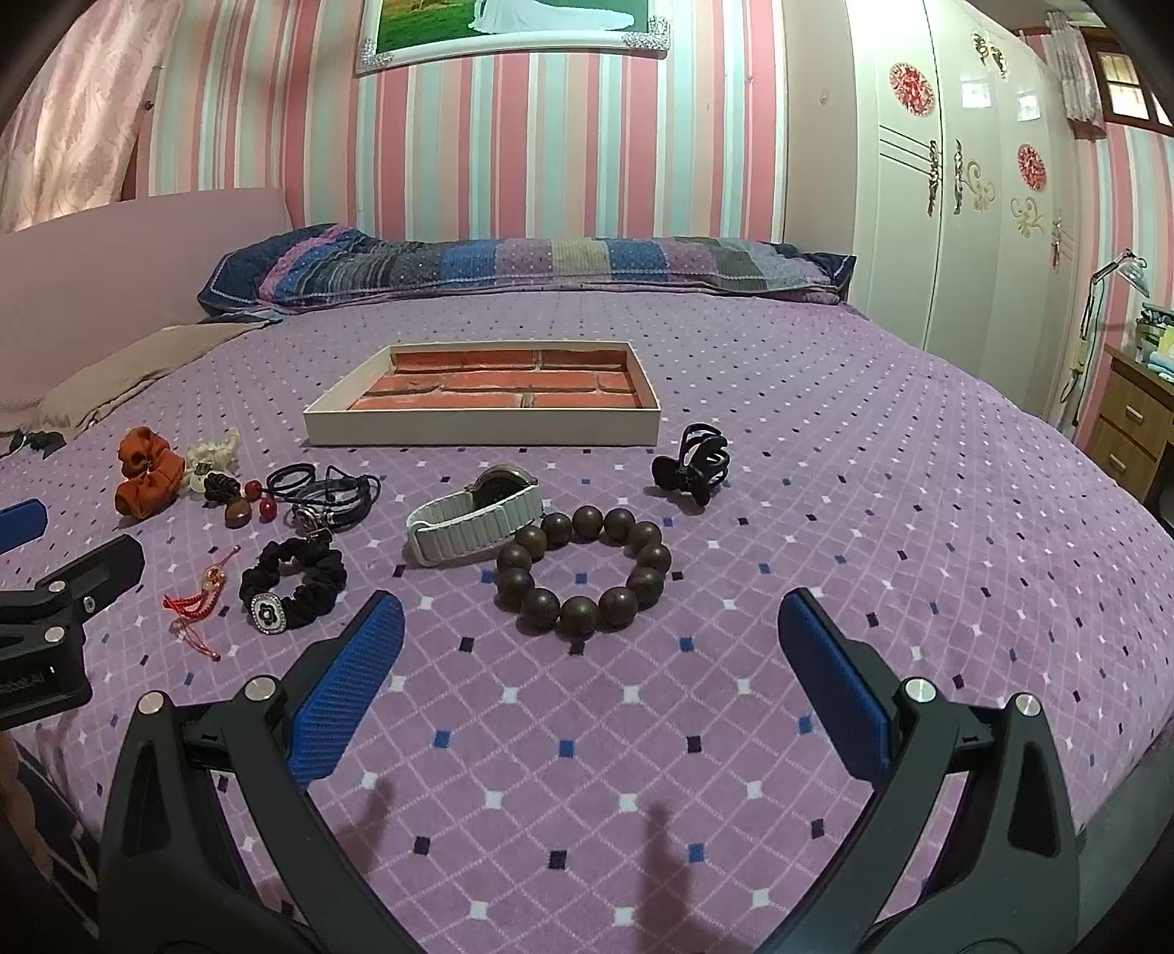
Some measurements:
Query: If motion from the white wardrobe located at (935,240)'s position to the white watch located at (478,518)'s position continued one more equal step, would it end up to the left or right of the white watch located at (478,518)? Format: JSON
Result: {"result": "left"}
Query: A person faces the camera. To push the white watch located at (478,518) toward the white wardrobe located at (935,240), which way should they slide it, their left or right? Format: JSON
Result: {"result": "left"}
Query: Relative to the white wardrobe located at (935,240), does the white watch located at (478,518) belong to the background or the foreground of the shot? Format: JSON
Result: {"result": "the foreground"}
Query: Comparing closeness to the camera, which of these claims is accurate: the white watch located at (478,518) is nearer or the white wardrobe located at (935,240) is nearer? Format: JSON
Result: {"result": "the white watch is nearer"}
